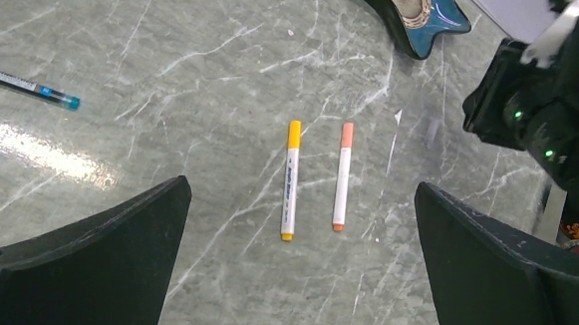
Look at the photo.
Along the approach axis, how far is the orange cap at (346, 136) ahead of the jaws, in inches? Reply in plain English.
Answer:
About 8.3 inches, forward only.
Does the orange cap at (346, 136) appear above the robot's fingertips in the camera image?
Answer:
Yes.
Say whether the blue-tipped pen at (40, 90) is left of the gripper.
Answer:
yes
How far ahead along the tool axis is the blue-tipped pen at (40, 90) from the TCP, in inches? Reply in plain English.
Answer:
About 5.3 inches, forward only.
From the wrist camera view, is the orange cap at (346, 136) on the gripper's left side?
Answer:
no
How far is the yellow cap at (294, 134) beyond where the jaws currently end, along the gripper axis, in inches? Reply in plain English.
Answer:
I'd say 7.4 inches.
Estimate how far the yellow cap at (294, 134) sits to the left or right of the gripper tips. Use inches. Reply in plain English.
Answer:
I'd say 0.8 inches left.
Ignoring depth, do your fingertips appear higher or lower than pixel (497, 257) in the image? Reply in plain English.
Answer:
The fingertips are higher in the image.
